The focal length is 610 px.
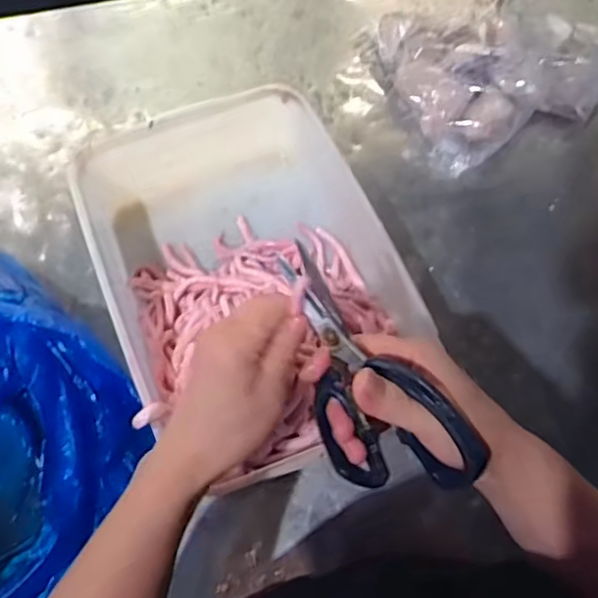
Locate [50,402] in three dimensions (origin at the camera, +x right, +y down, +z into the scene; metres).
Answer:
(-0.226, 0.094, 0.554)

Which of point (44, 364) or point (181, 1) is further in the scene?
point (181, 1)

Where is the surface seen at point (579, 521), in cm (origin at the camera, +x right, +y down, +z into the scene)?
(16.7, 13.2, 36.3)

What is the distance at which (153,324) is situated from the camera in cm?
61.2

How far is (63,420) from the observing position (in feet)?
1.826

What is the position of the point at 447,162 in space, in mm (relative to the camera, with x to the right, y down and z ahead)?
(173, -159, 708)

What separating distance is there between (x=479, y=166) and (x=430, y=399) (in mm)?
455

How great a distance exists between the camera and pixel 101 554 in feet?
1.152

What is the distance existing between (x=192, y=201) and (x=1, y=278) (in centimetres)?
21.9

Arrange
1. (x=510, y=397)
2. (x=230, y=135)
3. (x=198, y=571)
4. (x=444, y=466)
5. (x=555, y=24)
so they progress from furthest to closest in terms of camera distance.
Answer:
1. (x=555, y=24)
2. (x=230, y=135)
3. (x=510, y=397)
4. (x=198, y=571)
5. (x=444, y=466)

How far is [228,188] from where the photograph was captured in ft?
2.313

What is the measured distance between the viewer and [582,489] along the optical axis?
366 mm

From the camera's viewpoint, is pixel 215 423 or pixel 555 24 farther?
pixel 555 24

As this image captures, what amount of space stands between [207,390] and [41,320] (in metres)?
0.274

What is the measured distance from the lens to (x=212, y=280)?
638mm

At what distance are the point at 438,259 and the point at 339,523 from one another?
30.0 cm

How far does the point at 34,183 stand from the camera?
71.6cm

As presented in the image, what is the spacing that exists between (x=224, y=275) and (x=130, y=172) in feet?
0.524

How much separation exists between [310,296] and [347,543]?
31.7 cm

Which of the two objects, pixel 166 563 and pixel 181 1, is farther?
pixel 181 1

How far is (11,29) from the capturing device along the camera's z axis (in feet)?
2.643

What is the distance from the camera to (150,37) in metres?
0.802

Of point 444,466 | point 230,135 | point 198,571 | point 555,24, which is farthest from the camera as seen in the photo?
point 555,24
